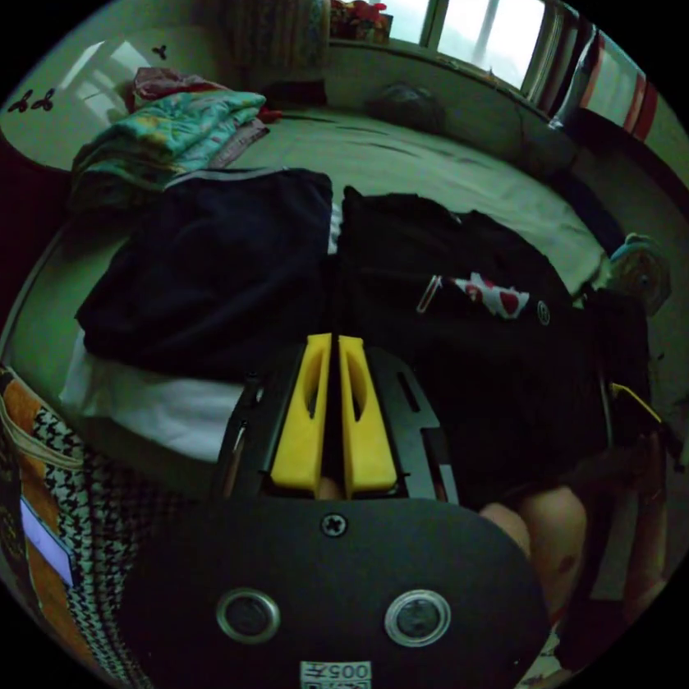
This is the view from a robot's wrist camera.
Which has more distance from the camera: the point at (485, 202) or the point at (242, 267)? the point at (485, 202)
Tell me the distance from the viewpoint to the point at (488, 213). 0.624 metres
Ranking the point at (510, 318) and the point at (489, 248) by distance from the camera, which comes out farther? the point at (489, 248)
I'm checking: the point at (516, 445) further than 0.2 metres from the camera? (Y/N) Y
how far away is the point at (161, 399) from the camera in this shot 0.249 metres
